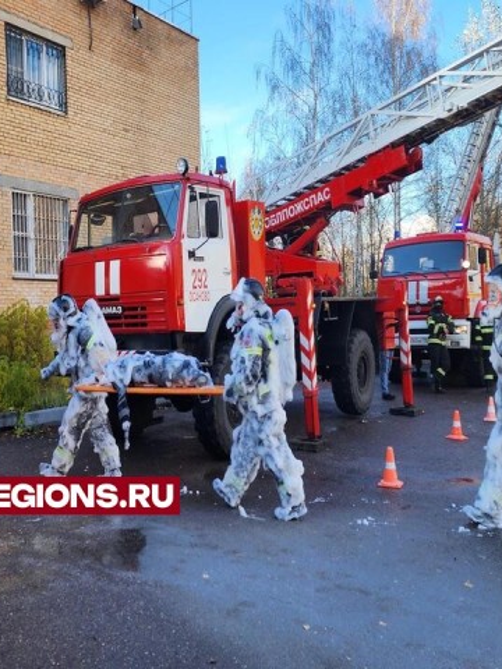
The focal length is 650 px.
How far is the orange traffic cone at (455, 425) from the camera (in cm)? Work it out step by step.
Edges: (457, 409), (449, 440)
True size ≈ 37.1 cm
Apparent size = √((457 − 449)² + (440 − 409)²) = 32 px
Distance = focal length × true size ÷ apparent size = 650 × 37.1 ÷ 32 = 753.6 cm
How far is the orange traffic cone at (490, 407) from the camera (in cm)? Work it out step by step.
Edges: (492, 395), (486, 422)
True size ≈ 37.2 cm
Apparent size = √((492 − 486)² + (422 − 395)²) = 28 px
Distance = focal length × true size ÷ apparent size = 650 × 37.2 ÷ 28 = 863.6 cm
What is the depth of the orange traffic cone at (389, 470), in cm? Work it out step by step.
Edges: (391, 446), (382, 488)
True size ≈ 38.0 cm
Apparent size = √((391 − 382)² + (488 − 446)²) = 43 px
Distance = focal length × true size ÷ apparent size = 650 × 38.0 ÷ 43 = 574.4 cm
